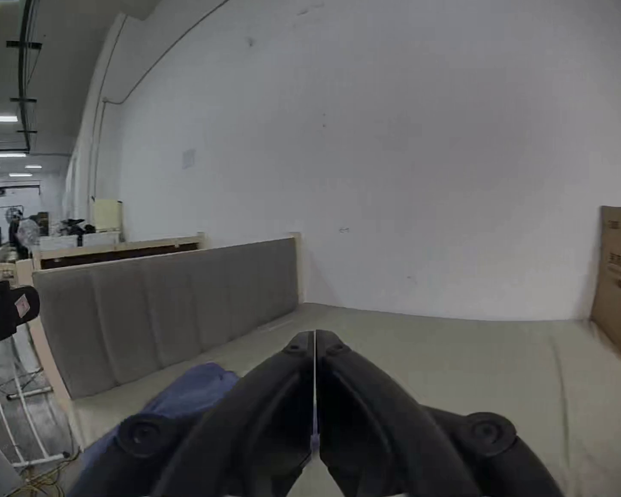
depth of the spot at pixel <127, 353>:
53.2cm.
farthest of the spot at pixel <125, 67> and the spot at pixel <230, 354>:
The spot at pixel <125, 67>.
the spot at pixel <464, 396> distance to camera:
46.3cm.
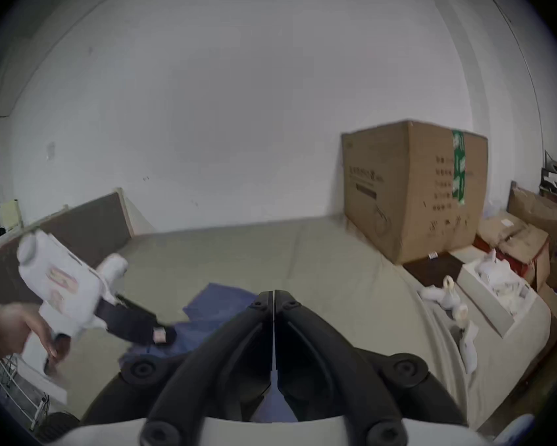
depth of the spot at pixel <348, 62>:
80.6cm.
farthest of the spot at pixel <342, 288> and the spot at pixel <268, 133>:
The spot at pixel <268, 133>.
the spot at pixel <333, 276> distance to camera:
58.0cm.
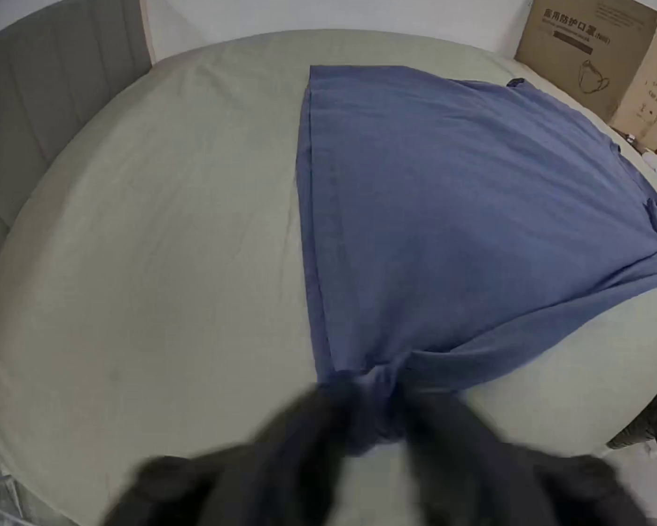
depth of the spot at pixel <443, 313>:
14.4cm.
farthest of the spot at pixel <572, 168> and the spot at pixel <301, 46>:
The spot at pixel <301, 46>.
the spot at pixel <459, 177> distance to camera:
20.6cm.
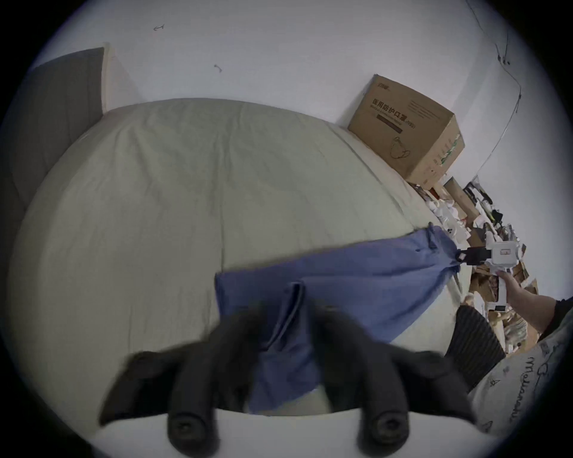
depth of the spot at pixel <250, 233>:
22.2cm.
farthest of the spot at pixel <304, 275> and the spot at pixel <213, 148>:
The spot at pixel <213, 148>.
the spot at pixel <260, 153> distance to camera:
36.4cm.
